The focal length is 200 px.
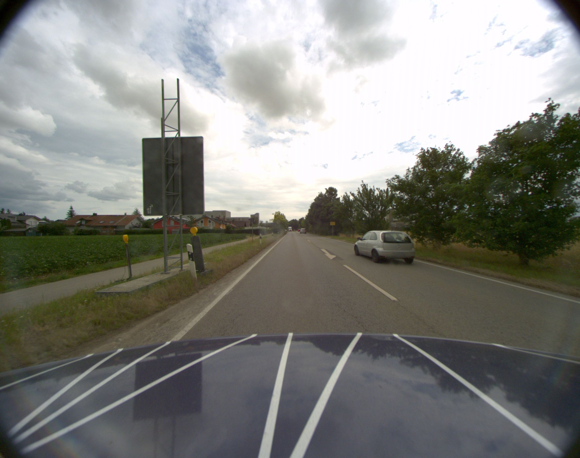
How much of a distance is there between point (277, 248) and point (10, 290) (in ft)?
43.2

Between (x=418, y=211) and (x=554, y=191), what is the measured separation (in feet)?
18.8

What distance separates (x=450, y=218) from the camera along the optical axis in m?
11.4

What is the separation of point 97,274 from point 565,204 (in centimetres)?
1820

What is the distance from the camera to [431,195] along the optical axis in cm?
1203

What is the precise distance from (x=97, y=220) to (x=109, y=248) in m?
70.6

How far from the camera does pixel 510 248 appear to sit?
7.53m

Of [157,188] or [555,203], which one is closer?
[157,188]

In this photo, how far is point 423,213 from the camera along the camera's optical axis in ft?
39.2

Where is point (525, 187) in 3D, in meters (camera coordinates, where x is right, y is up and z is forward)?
(9.00, 1.68, 7.82)

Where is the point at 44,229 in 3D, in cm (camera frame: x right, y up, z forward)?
(-6685, 45, 5515)

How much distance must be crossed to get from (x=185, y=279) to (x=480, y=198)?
37.5ft

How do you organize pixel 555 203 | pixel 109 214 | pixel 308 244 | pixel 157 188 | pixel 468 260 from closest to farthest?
pixel 157 188 → pixel 555 203 → pixel 468 260 → pixel 308 244 → pixel 109 214

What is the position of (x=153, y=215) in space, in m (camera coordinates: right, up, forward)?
(-4.37, 0.48, 6.46)

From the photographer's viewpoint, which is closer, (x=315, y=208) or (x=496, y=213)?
(x=496, y=213)

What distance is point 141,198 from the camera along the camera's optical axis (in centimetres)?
645

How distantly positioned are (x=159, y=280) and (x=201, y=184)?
306cm

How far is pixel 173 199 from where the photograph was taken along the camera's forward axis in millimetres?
6331

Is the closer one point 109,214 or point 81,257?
point 81,257

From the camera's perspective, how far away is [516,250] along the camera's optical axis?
25.1ft

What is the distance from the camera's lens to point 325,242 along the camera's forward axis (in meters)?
22.7

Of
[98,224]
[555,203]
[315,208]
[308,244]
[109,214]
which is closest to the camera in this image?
[555,203]

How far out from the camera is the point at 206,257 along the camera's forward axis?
1112 centimetres
